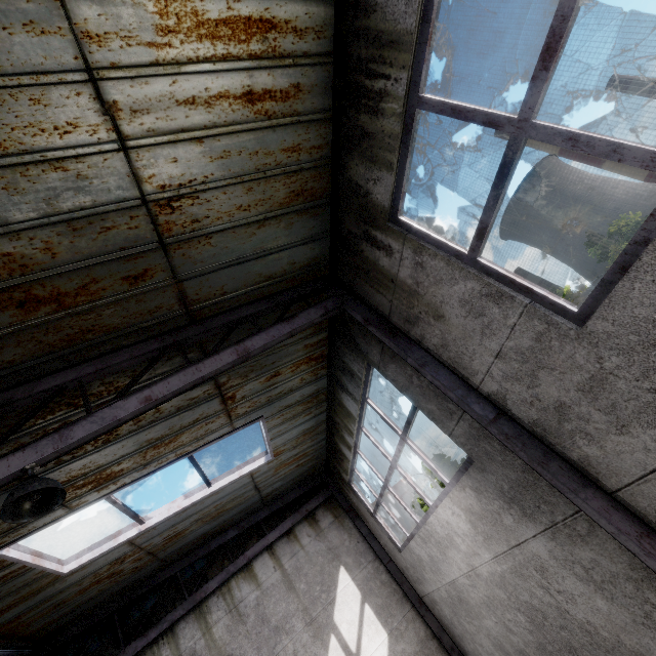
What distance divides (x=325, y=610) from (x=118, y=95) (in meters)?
10.8

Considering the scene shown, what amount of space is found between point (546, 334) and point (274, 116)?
327 centimetres

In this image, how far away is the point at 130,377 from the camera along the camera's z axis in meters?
4.36

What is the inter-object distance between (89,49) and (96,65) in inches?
3.5

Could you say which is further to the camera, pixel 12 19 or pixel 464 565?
pixel 464 565

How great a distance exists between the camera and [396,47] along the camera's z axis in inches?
106

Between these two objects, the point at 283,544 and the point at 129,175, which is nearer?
the point at 129,175

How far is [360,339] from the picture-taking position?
17.1 feet

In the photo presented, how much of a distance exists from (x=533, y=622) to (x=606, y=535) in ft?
9.29

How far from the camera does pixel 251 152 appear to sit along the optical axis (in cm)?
341

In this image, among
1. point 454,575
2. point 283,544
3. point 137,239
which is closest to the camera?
point 137,239

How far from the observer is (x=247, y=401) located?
6.07 metres

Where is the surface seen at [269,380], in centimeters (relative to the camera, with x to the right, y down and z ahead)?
(-108, 97, 603)

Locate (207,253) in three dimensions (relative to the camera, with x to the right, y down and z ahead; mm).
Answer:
(-1412, -871, 3846)

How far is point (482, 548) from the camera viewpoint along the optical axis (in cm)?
499

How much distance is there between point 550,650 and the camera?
468 cm

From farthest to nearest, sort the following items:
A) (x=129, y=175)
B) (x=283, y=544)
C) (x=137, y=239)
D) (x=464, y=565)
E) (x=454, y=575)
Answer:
1. (x=283, y=544)
2. (x=454, y=575)
3. (x=464, y=565)
4. (x=137, y=239)
5. (x=129, y=175)

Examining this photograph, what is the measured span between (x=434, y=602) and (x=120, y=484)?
24.5 feet

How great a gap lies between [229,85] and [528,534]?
585cm

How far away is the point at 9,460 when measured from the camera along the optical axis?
9.99 feet

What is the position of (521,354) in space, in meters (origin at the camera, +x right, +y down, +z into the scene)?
(1.77, 0.24, 3.00)

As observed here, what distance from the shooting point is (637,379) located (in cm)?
233

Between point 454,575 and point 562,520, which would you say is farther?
point 454,575
